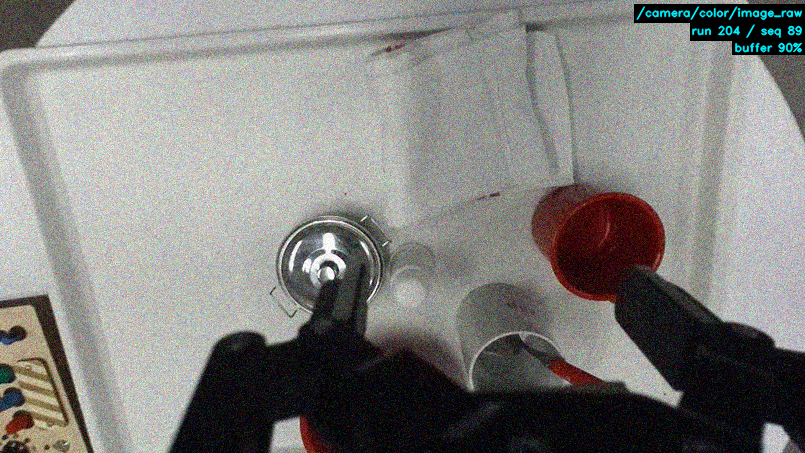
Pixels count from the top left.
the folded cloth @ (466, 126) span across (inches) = 6.7
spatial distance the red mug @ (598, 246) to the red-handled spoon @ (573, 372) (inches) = 5.3
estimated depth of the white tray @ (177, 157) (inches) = 17.1
